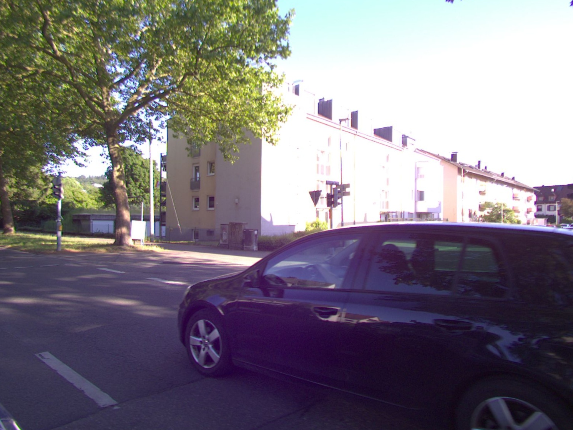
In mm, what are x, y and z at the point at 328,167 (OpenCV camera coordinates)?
(3755, -4152, 33964)

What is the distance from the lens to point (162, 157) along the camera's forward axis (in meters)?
36.3

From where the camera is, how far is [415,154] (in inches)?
1890

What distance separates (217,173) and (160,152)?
423 inches

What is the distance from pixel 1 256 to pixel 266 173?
15.3 metres

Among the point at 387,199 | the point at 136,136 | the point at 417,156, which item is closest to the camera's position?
the point at 136,136

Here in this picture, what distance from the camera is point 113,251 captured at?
16360mm

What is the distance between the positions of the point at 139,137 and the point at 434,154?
173ft

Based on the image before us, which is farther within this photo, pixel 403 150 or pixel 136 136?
pixel 403 150

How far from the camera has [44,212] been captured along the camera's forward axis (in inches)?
2113

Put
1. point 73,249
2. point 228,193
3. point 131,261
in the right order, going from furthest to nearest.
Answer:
point 228,193, point 73,249, point 131,261

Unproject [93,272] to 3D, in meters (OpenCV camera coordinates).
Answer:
(-5.06, 1.48, 10.20)

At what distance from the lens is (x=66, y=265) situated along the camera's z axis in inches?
461

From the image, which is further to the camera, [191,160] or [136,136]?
[191,160]

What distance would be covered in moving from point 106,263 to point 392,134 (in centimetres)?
3724

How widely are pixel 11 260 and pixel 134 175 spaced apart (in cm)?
5936

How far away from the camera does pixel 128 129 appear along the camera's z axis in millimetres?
24320

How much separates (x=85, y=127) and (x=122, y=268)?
13.5m

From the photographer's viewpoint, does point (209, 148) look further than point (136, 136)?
Yes

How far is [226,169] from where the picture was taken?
91.4 ft

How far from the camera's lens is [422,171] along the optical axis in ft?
156

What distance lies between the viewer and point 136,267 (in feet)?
36.7

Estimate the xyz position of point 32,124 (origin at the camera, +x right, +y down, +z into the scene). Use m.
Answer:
(-17.86, -6.23, 27.29)
